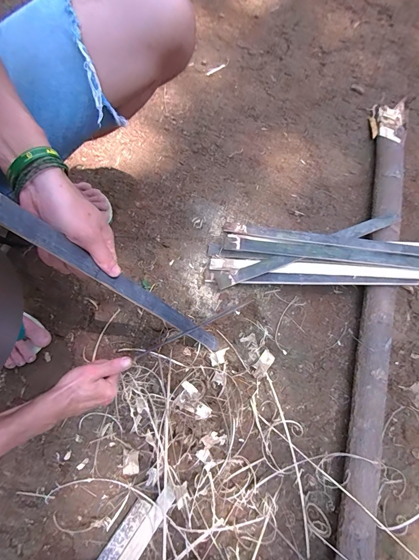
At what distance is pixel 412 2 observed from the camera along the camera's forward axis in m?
1.039

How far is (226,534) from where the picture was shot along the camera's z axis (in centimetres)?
52.1

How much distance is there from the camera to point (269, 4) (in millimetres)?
1000

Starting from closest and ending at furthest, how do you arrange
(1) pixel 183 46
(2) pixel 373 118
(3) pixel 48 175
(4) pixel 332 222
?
1. (3) pixel 48 175
2. (1) pixel 183 46
3. (4) pixel 332 222
4. (2) pixel 373 118

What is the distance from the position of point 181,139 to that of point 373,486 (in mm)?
835

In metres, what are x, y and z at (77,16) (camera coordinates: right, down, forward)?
(-0.150, -0.297, 0.352)

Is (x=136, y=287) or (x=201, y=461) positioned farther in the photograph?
(x=201, y=461)

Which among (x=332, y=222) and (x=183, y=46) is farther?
(x=332, y=222)

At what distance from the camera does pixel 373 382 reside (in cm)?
56.5

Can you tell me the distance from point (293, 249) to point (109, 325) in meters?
0.406

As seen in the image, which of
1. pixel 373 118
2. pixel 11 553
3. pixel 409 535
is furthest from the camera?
pixel 373 118

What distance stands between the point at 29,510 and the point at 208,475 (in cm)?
31.4

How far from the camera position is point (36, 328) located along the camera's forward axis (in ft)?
1.862

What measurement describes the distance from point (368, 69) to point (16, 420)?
120.4 cm

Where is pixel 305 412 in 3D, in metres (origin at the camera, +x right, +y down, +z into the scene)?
(0.187, 0.261, 0.592)

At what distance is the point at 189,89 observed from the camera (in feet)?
2.800

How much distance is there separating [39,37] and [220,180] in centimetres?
45.1

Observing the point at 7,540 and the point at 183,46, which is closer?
the point at 183,46

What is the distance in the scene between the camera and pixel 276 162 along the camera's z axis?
0.785m

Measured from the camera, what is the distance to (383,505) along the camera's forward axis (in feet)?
1.797

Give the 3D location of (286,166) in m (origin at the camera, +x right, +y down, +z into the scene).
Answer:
(0.191, -0.283, 0.781)

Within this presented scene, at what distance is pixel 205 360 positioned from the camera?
23.33 inches

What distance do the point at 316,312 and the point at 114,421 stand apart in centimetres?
46.5
